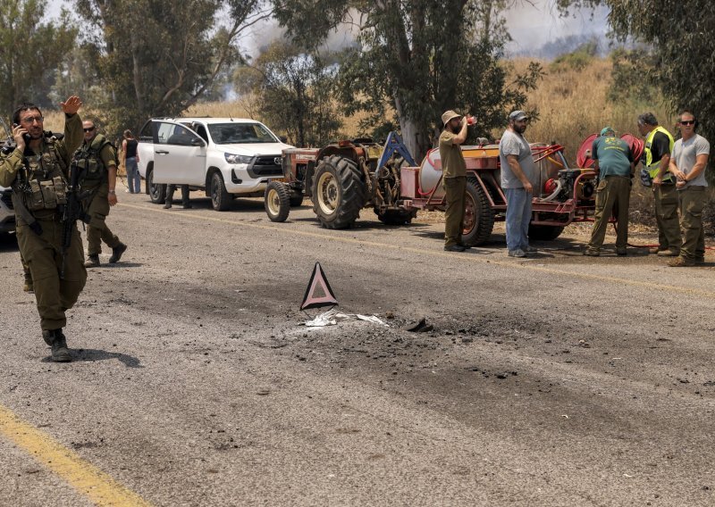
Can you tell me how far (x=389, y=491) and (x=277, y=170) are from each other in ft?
52.4

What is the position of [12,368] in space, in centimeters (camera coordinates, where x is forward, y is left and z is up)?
(704, 253, -84)

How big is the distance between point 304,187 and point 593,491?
13.8 meters

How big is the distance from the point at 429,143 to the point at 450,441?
18.3m

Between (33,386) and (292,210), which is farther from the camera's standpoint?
(292,210)

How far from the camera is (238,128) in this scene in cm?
2156

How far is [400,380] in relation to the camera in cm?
661

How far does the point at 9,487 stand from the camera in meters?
4.70

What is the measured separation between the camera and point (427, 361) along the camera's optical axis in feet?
23.4

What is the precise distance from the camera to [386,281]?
10789mm

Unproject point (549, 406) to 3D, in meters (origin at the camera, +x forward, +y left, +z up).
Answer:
(5.98, -1.20, -0.96)

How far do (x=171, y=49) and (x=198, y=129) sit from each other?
18.9 metres

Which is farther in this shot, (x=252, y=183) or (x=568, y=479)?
(x=252, y=183)

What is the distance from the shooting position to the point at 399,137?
16.2 m

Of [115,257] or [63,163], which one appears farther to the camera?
[115,257]

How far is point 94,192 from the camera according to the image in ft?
39.3

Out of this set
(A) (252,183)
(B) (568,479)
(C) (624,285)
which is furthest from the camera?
(A) (252,183)

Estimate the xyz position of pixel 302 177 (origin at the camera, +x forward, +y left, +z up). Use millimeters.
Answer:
(18469, 1061, 1474)

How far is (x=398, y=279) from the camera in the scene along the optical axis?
10914mm

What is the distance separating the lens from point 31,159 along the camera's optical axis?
7109 millimetres

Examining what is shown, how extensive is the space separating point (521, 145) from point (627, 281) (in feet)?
9.32

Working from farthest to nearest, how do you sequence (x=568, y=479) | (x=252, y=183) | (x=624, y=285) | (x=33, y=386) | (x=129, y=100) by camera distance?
(x=129, y=100) → (x=252, y=183) → (x=624, y=285) → (x=33, y=386) → (x=568, y=479)

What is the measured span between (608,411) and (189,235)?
1088 centimetres
